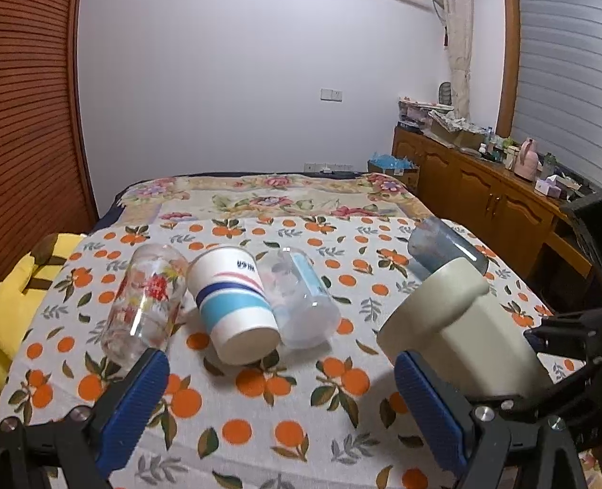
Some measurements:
**Okay, pixel <264, 329> versus pixel <175, 337>: which one's closer to the camera?**
pixel <264, 329>

**I'd like the distance from the camera to pixel <352, 184>. (in cm) Digits only.**
144

**Depth estimate for pixel <492, 120>, please. (in cm) Digits only.**
165

**Between pixel <287, 41> and pixel <508, 404>, which is nearer the lens?**
pixel <508, 404>

**How far into the scene is pixel <100, 85>, counting from the camera? (in cm) Digits only.**
149

**I want to know how far pixel <492, 120> is from pixel <175, 337>. (in cm) Digits only.**
231

